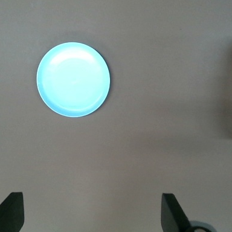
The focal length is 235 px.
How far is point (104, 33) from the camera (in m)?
0.577
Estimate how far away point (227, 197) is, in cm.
64.4
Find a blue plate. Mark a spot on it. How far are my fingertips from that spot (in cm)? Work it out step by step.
Where the fingertips would meet: pixel (92, 206), depth ≈ 16.4 cm
Blue plate: pixel (73, 79), depth ≈ 59.7 cm
Forward = object depth - fingertip depth = 59.7 - 16.4 = 43.3 cm
Right of the fingertips ≈ -7.5 cm
Down from the fingertips ≈ -16.0 cm
Straight-line distance = √(forward² + right² + down²) = √(43.3² + (-7.5)² + (-16.0)²) = 46.8 cm
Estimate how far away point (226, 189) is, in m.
0.640
